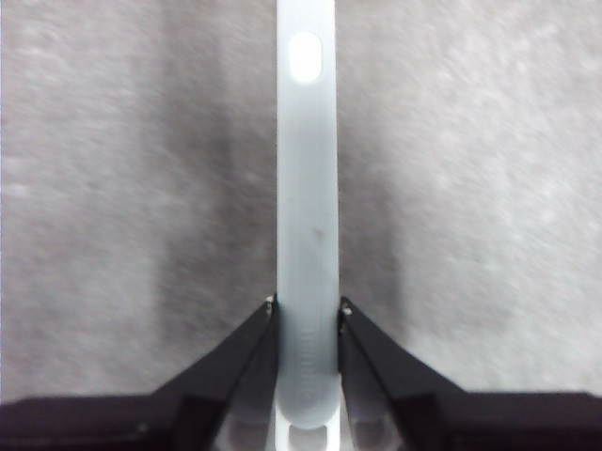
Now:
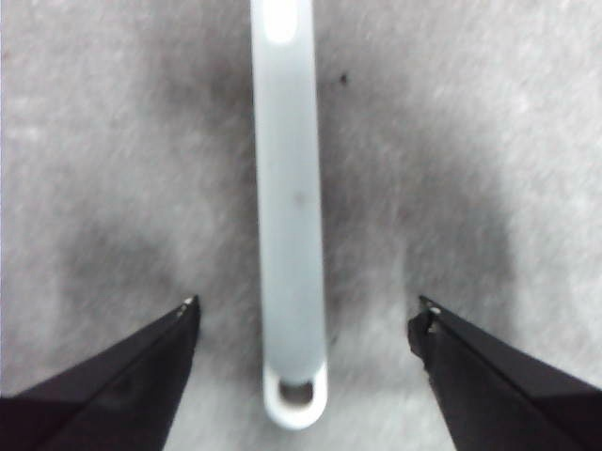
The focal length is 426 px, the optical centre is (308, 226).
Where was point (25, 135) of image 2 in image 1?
[15, 194]
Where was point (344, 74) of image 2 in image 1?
hidden
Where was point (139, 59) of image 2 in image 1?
[127, 129]
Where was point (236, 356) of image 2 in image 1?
hidden
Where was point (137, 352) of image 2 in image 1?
on the gripper
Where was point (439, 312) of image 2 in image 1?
on the gripper
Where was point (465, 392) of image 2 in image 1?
on the gripper
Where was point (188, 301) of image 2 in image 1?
on the gripper
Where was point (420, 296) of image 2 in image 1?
on the gripper
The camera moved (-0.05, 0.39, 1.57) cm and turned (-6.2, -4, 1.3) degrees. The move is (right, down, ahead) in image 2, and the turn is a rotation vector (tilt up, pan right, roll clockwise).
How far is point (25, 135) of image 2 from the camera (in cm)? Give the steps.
Same point in image 1: (15, 194)
Lens distortion: small
Without the rotation = (15, 194) rotated by (6.2, 4, -1.3) degrees = (52, 156)
Disparity in x = 52 - 25 = 27 px
Pixels from centre = 52 - 308 = -256 px
Depth = (focal length * move right - pixels from centre * move ahead) / disparity = (426 * (-0.05) - (-256) * 1.57) / 27 = (-21.3 - (-401.92)) / 27 = 380.62 / 27 = 14.1 cm
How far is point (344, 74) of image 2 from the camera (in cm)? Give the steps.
Same point in image 1: hidden, so can't triangulate
Depth by eye ~ 15.1 cm
